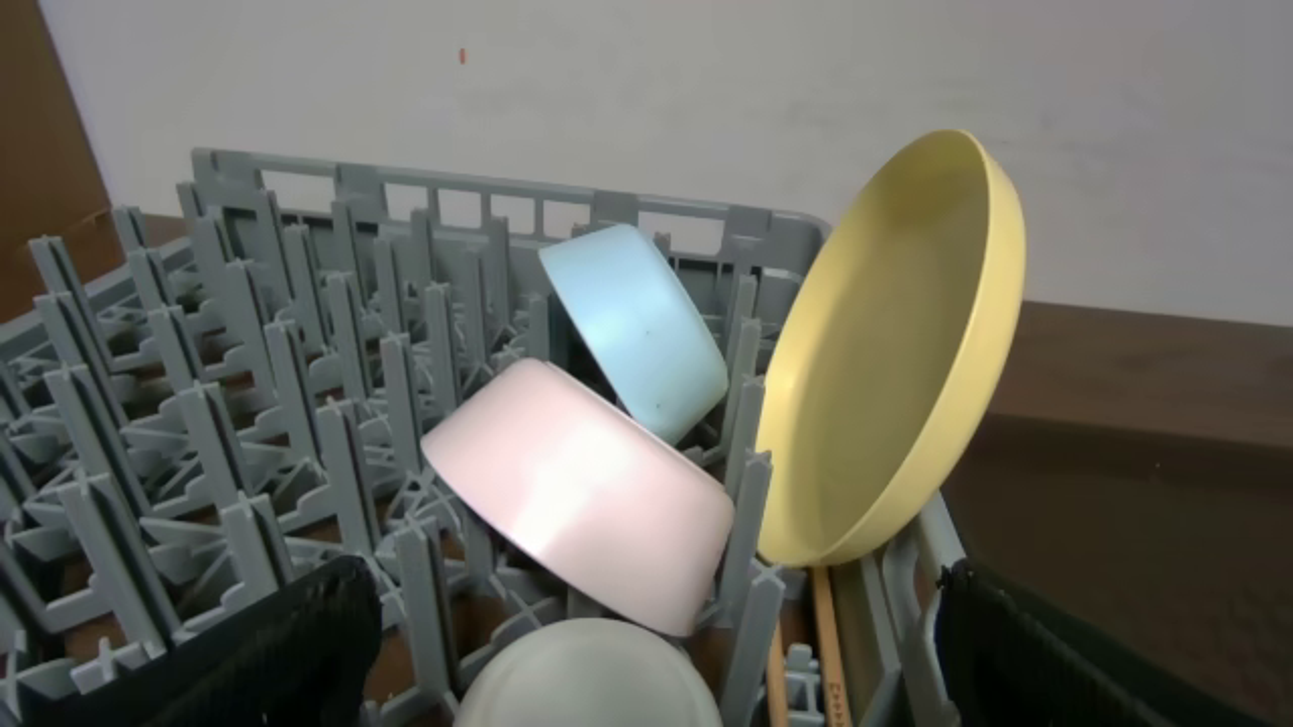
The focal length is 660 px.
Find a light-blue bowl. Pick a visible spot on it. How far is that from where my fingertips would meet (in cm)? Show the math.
Where the fingertips would meet: at (645, 596), depth ≈ 9.5 cm
Light-blue bowl: at (617, 285), depth ≈ 28.4 cm
Ahead = object depth − fingertip depth = 28.4 − 9.5 = 18.9 cm
Right of the fingertips ≈ -1.4 cm
Down from the fingertips ≈ -6.7 cm
Distance = √(ahead² + right² + down²) = √(18.9² + (-1.4)² + (-6.7)²) = 20.1 cm
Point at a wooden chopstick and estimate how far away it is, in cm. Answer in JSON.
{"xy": [823, 604], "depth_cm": 27.0}
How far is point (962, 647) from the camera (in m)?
0.09
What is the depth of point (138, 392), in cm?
36.8
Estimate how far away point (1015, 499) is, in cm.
36.6
